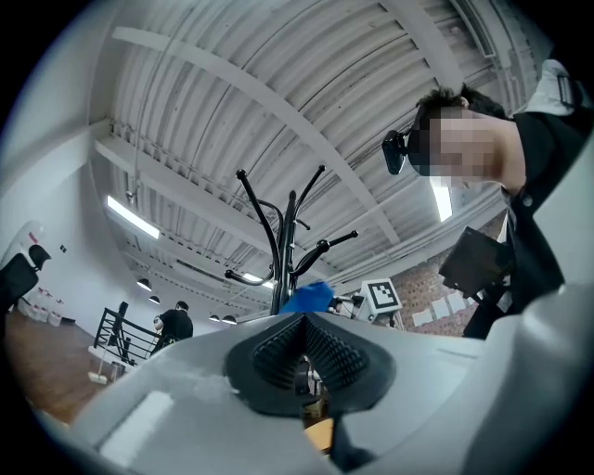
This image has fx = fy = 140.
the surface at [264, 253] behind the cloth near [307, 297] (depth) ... 9 feet
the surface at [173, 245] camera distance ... 9 feet
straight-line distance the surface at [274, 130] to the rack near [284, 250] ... 5 feet
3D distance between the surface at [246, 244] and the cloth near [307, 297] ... 9 feet
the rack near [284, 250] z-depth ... 1 foot
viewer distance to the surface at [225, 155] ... 5 feet
